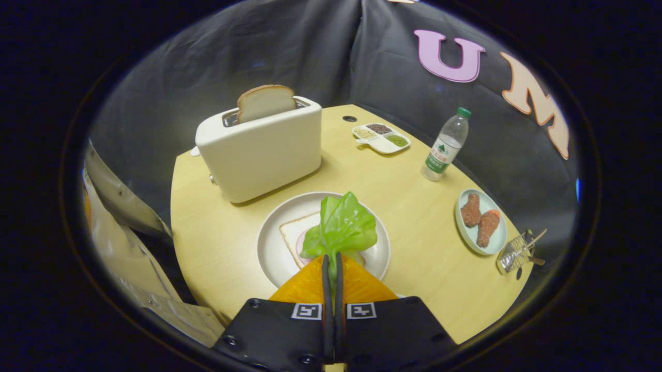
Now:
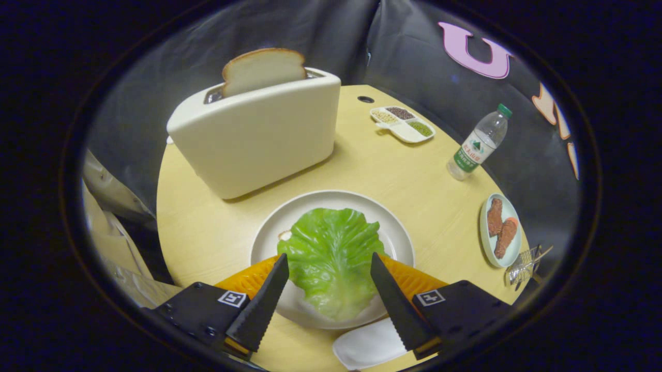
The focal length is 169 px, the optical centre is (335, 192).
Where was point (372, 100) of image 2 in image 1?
[355, 119]
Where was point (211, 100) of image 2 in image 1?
[227, 123]
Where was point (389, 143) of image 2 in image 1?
[368, 155]
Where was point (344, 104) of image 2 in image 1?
[330, 124]
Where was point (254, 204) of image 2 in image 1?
[259, 207]
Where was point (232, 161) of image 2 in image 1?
[244, 171]
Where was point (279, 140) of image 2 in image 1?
[279, 155]
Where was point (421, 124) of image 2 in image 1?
[398, 137]
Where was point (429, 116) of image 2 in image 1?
[407, 128]
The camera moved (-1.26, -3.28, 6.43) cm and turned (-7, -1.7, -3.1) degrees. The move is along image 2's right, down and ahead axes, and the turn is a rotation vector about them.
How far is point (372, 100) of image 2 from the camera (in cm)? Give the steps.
In image 1: (355, 119)
Lens distortion: too large to triangulate
Estimated depth ≈ 46.2 cm
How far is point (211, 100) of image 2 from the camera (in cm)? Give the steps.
In image 1: (227, 123)
Lens distortion: too large to triangulate
Estimated depth ≈ 12.4 cm
